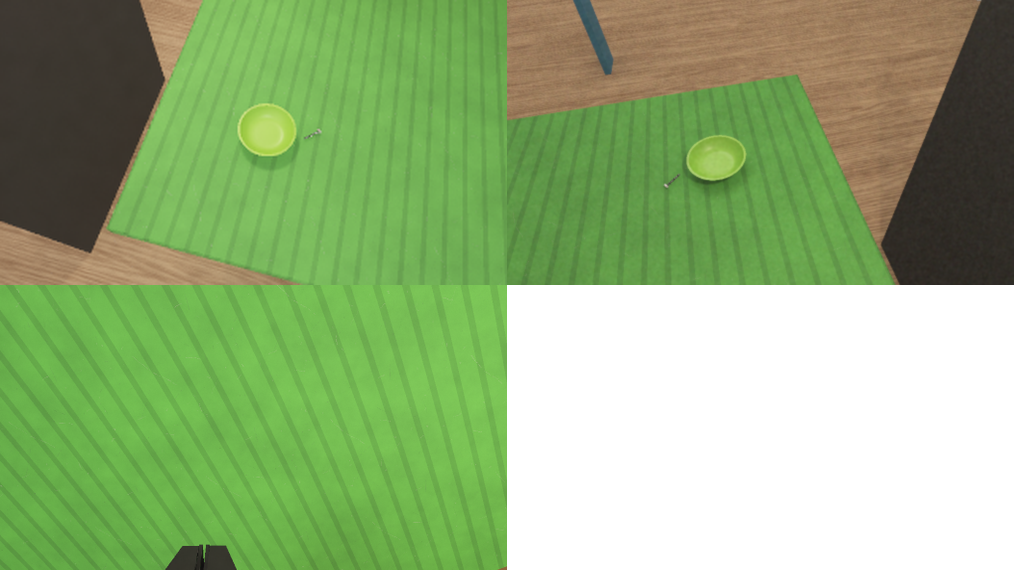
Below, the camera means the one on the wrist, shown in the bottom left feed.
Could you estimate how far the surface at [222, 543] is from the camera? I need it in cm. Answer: 43.1 cm
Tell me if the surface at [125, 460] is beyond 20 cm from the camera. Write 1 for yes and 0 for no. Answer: 1
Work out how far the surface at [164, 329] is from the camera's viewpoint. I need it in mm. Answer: 322 mm
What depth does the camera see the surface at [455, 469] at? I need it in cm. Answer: 41.6 cm
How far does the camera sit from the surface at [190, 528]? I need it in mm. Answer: 418 mm
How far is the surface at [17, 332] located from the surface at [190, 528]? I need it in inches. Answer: 11.9 in
